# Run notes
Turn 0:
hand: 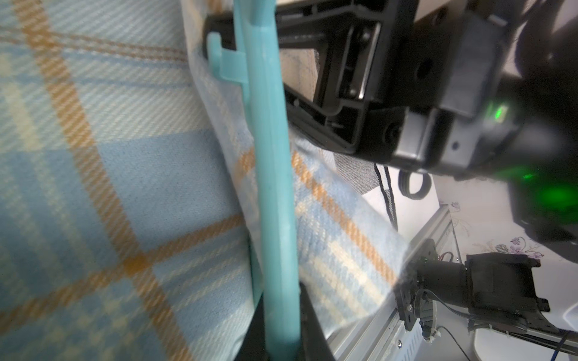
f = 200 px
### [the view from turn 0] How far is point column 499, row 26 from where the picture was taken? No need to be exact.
60 mm

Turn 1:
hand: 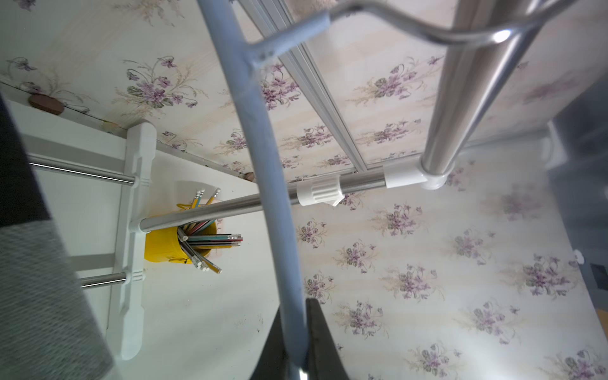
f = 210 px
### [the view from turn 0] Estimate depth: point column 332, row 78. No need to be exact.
90 mm

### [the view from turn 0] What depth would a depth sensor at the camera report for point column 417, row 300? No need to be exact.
329 mm

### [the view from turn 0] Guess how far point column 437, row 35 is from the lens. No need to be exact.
69 mm

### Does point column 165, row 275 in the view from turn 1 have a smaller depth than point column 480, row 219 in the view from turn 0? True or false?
true

